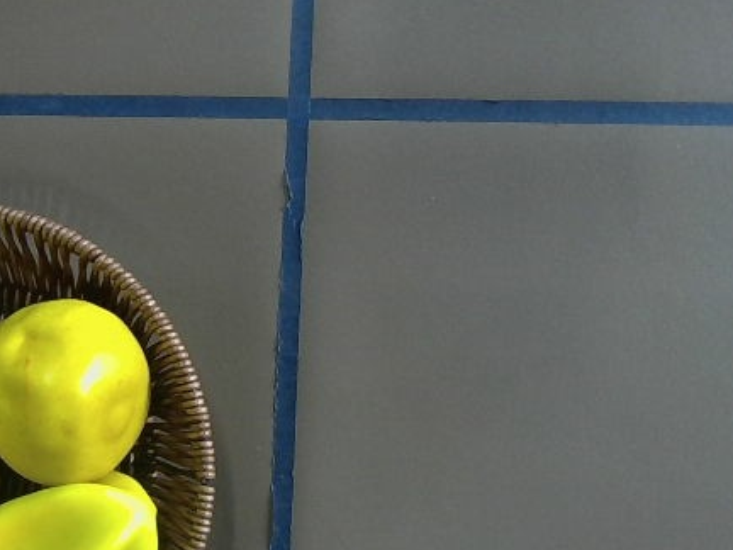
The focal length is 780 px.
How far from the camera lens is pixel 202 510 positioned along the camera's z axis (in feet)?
1.042

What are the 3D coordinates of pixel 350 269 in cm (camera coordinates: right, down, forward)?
(-0.8, -0.3, 36.3)

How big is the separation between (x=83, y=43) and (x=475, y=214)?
7.97 inches

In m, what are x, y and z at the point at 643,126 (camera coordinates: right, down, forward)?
(0.123, -0.066, 0.361)

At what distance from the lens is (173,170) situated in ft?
1.209

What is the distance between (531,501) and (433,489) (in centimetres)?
4.4

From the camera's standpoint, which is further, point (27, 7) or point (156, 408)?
point (27, 7)

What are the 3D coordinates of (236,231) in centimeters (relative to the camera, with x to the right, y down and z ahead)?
(-6.1, -2.0, 36.6)

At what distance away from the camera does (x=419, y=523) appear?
13.98 inches

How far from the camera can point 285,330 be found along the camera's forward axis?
363 millimetres

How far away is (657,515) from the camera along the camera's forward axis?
1.154 ft

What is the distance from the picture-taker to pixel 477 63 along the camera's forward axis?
14.38 inches

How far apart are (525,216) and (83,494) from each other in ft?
0.732

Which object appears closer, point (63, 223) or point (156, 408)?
point (156, 408)

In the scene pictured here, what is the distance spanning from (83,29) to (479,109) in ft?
0.625

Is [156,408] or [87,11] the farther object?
[87,11]

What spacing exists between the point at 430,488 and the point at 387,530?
0.028 m

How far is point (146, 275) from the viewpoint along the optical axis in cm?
36.6

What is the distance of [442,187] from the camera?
363 millimetres

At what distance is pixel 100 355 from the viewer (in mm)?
296

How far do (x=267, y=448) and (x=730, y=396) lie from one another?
0.209 meters
